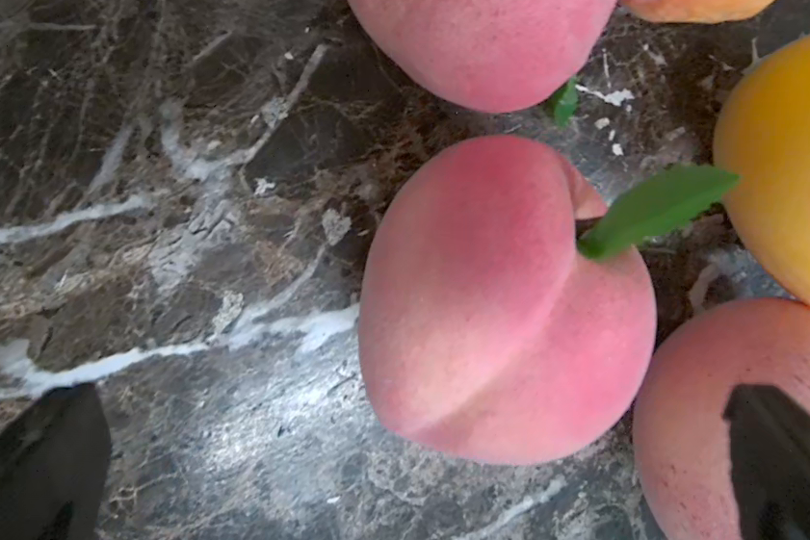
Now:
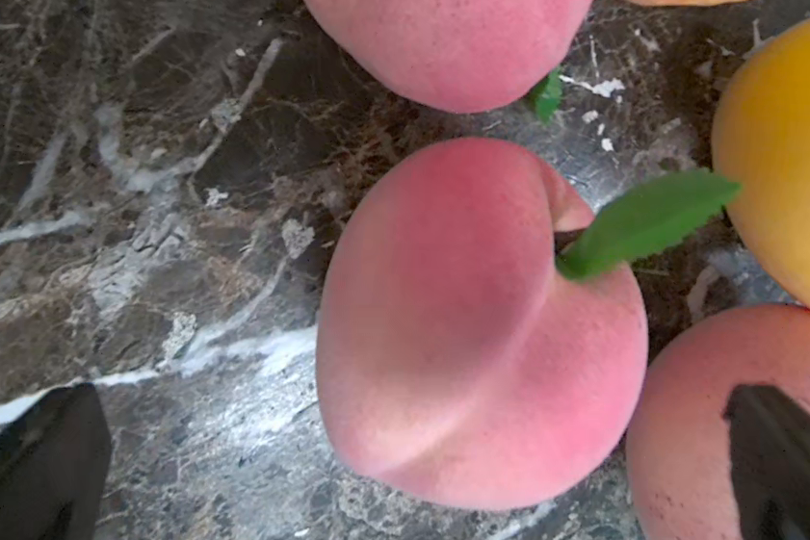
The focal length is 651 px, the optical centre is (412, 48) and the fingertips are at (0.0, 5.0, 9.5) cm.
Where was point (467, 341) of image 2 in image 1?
[501, 307]
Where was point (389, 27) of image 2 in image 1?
[435, 33]
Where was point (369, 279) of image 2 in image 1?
[412, 254]
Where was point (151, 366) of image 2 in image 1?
[202, 339]
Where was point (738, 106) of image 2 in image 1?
[737, 115]
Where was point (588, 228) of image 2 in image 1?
[603, 218]
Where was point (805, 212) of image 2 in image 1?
[796, 206]
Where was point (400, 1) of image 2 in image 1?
[446, 10]
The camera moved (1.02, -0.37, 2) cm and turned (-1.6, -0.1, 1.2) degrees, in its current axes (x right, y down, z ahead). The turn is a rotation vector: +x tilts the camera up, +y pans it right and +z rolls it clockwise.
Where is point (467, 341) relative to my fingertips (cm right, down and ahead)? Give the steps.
Same point in image 1: (501, 307)
Lens distortion: small
With the camera's turn undone = (501, 307) rotated by (1.6, 0.1, -1.2) degrees = (506, 284)
Parallax in y = 284 − 341 = -57 px
Pixels from centre = 284 − 48 = 236 px
Depth = (focal length × move down − pixels from centre × move ahead) / parallax = (651 × (-0.37) − 236 × 2) / (-57) = (-240.87 − 472) / (-57) = -712.87 / (-57) = 12.5 cm
Right of the camera ≈ 1.0 cm
Down from the camera ≈ 5.3 cm
From the fingertips = (right, down, depth) − fingertips = (1.0, 5.3, 12.5) − (0.0, 5.0, 9.5) = (1.0, 0.3, 3.0) cm
Between the fingers? no
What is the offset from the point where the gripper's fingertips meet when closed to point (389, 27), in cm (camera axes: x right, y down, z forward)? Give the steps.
Same point in image 1: (435, 33)
Lens distortion: small
With the camera's turn undone = (435, 33) rotated by (1.6, 0.1, -1.2) degrees = (436, 14)
Parallax in x = 436 − 389 = 47 px
Pixels from centre = 436 − 412 = 24 px
Depth = (focal length × move right − pixels from centre × move ahead) / parallax = (651 × 1.02 − 24 × 2) / 47 = (664.02 − 48) / 47 = 616.02 / 47 = 13.1 cm
Right of the camera = (x − centre x) × depth / focal length = (389 − 412) × 13.1 / 651 = -0.5 cm
Down from the camera = (y − centre y) × depth / focal length = (27 − 48) × 13.1 / 651 = -0.4 cm
From the fingertips = (right, down, depth) − fingertips = (-0.5, -0.4, 13.1) − (0.0, 5.0, 9.5) = (-0.5, -5.4, 3.6) cm
Between the fingers? no
